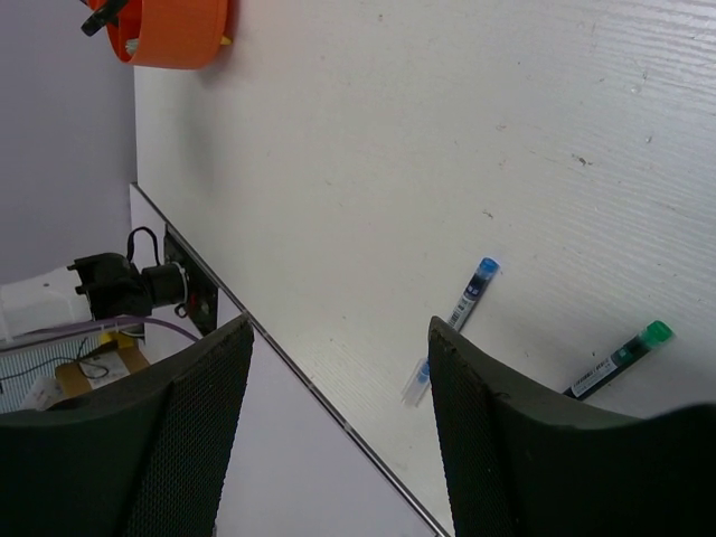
What's the depth of point [209, 265] in this frame, in mm?
Roughly 624 millimetres.
The table @ [291, 364] vs point [435, 263], which is nearer the lens?
Point [435, 263].
Camera distance of point [275, 320], in mm?
Roughly 503 millimetres.
Does point [190, 460] fall at a range of less than 130 millimetres from the camera? Reply YES or NO.
YES.
Guess how far point [217, 135] is from the lens. Give it in mm.
Roughly 535 millimetres.
Is the gap between the camera and point [495, 488] smaller than 40 millimetres? Reply YES or NO.
NO.
